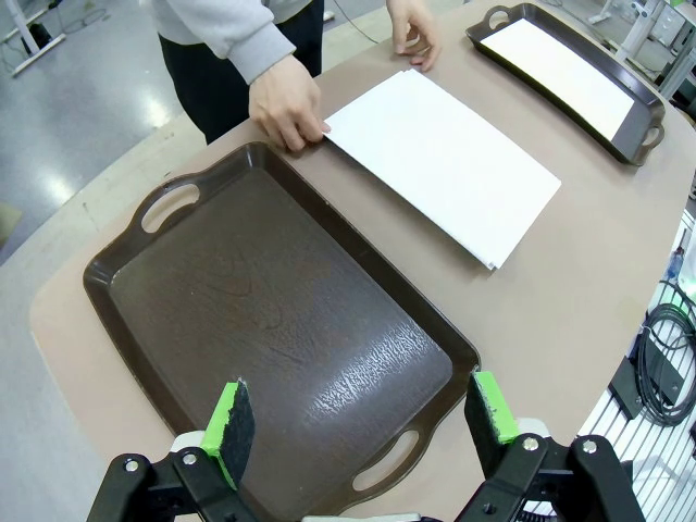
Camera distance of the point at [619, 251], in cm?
roughly 47.3 cm
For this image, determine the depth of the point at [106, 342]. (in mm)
roughly 399 mm
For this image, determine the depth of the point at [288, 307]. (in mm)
roughly 420 mm
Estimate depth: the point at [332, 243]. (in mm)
roughly 450 mm
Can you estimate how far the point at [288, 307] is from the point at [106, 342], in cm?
roughly 22.7 cm
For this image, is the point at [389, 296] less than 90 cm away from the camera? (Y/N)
Y
